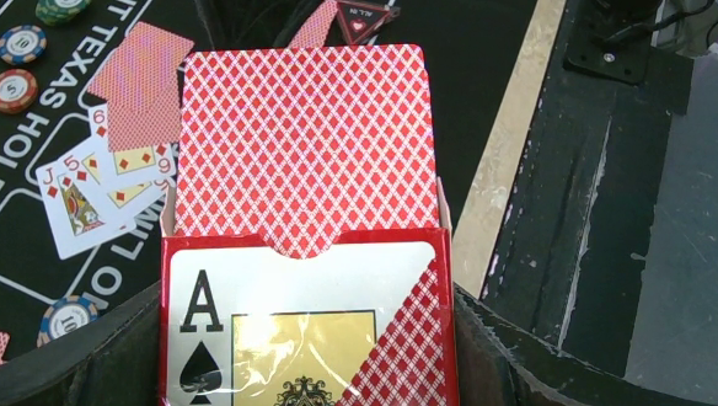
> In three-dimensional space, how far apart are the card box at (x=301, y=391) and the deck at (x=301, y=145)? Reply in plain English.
Taking depth into account, the card box at (x=301, y=391) and the deck at (x=301, y=145) are 5.5 cm apart.
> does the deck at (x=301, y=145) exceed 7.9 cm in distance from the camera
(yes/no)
Yes.
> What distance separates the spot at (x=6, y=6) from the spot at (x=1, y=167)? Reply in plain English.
The distance from the spot at (x=6, y=6) to the spot at (x=1, y=167) is 17.7 cm.
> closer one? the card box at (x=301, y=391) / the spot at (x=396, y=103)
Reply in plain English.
In the depth comparison of the card box at (x=301, y=391) and the spot at (x=396, y=103), the closer one is the card box at (x=301, y=391).
